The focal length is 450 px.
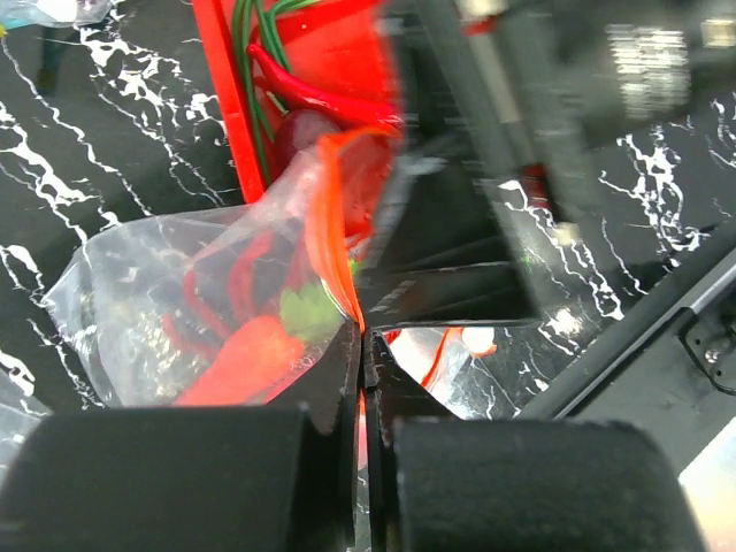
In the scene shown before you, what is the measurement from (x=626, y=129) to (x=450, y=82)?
68mm

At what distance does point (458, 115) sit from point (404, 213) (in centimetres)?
4.0

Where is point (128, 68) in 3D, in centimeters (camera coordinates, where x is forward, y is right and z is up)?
(35.9, -19.6, 17.2)

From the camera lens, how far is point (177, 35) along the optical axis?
367 mm

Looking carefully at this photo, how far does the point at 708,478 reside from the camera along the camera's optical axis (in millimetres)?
447

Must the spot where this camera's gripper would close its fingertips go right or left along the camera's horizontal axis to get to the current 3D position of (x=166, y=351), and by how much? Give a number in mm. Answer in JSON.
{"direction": "left", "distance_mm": 144}

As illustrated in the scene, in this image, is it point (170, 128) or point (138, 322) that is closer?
point (138, 322)

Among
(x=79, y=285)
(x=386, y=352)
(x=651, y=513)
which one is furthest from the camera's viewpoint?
(x=79, y=285)

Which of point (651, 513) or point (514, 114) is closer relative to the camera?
point (651, 513)

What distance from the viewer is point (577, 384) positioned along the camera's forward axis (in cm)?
42.8

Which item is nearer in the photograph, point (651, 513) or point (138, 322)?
point (651, 513)

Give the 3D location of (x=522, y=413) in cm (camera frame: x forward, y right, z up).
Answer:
(41.5, 14.2, -12.4)

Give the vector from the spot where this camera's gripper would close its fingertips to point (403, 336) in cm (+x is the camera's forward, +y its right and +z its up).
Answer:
(24.5, 3.1, -3.0)

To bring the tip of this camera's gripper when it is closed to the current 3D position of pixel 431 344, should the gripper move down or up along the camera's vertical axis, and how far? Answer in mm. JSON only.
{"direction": "down", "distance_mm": 38}

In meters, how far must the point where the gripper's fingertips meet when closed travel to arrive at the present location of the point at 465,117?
0.07

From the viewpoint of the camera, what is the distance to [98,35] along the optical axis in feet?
1.17

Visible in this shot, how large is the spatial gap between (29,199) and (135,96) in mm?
115

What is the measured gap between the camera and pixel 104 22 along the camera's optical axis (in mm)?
357

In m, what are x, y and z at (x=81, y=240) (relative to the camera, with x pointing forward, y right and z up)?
(0.349, -0.227, 0.031)

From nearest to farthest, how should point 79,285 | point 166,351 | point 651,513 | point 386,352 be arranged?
point 651,513 < point 386,352 < point 166,351 < point 79,285

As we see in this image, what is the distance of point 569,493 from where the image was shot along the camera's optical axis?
0.03m

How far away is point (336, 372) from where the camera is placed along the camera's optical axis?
104 millimetres

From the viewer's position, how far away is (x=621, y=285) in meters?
0.44

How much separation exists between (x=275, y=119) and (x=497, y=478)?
1.241 feet

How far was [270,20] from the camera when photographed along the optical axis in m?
0.35

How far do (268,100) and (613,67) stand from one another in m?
0.30

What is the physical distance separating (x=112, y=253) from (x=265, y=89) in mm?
179
